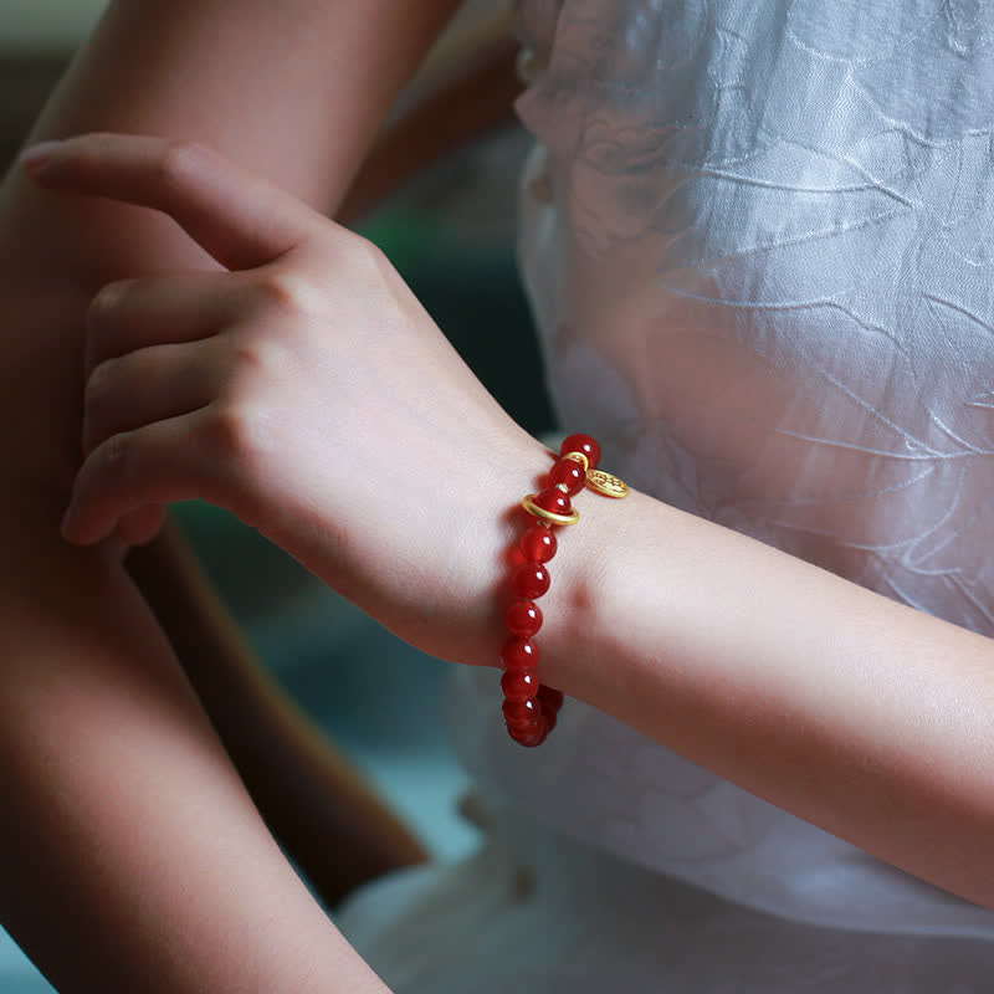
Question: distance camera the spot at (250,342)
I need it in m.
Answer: 0.336 metres

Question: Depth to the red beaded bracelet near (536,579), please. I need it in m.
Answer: 0.325 metres

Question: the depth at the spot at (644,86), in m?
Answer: 0.356 metres

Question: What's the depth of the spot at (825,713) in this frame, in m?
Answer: 0.317 metres

